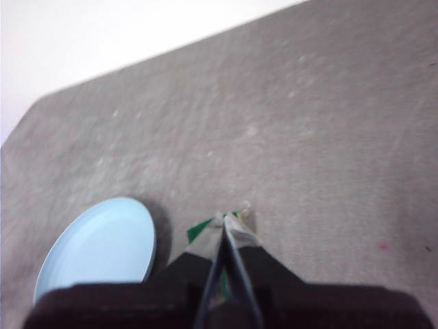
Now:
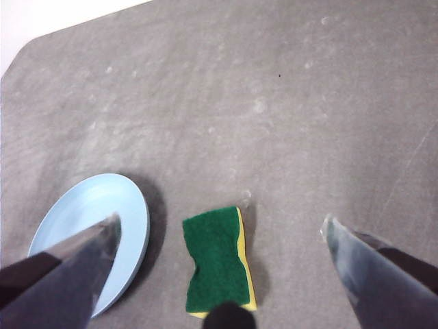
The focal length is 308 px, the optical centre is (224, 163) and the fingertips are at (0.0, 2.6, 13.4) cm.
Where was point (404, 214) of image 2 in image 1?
[389, 207]
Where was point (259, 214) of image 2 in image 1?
[258, 220]
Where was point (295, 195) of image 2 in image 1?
[290, 201]
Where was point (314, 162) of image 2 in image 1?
[304, 171]
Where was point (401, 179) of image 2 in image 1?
[382, 177]
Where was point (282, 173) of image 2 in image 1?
[277, 183]
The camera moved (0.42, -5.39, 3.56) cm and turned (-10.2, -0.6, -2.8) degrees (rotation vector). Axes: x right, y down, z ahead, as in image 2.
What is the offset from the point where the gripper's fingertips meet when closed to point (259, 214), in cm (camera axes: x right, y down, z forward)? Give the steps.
Match in image 1: (258, 220)
Lens distortion: small
With the camera's turn undone = (258, 220) rotated by (10.2, 0.6, 2.8) degrees = (259, 166)
Parallax in y = 166 - 214 = -48 px
Pixels from centre = 166 - 163 = 3 px
Depth = (focal length × move down - pixels from centre × move ahead) / parallax = (308 × (-5.39) - 3 × 3.56) / (-48) = (-1660.12 - 10.68) / (-48) = -1670.8 / (-48) = 34.8 cm
Right of the camera = (x - centre x) × depth / focal length = (259 - 224) × 34.8 / 308 = 4.0 cm
Down from the camera = (y - centre y) × depth / focal length = (214 - 163) × 34.8 / 308 = 5.8 cm
From the fingertips = (right, down, depth) - fingertips = (4.0, 5.8, 34.8) - (0.0, 2.6, 13.4) = (4.0, 3.2, 21.4) cm
Between the fingers? no
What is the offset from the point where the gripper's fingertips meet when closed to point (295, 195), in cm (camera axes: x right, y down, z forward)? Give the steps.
Match in image 1: (290, 201)
Lens distortion: small
With the camera's turn undone = (290, 201) rotated by (10.2, 0.6, 2.8) degrees = (292, 149)
Parallax in y = 149 - 195 = -46 px
Pixels from centre = 149 - 163 = -14 px
Depth = (focal length × move down - pixels from centre × move ahead) / parallax = (308 × (-5.39) - (-14) × 3.56) / (-46) = (-1660.12 - (-49.84)) / (-46) = -1610.28 / (-46) = 35.0 cm
Right of the camera = (x - centre x) × depth / focal length = (295 - 224) × 35.0 / 308 = 8.1 cm
Down from the camera = (y - centre y) × depth / focal length = (195 - 163) × 35.0 / 308 = 3.6 cm
From the fingertips = (right, down, depth) - fingertips = (8.1, 3.6, 35.0) - (0.0, 2.6, 13.4) = (8.1, 1.0, 21.6) cm
Between the fingers? no
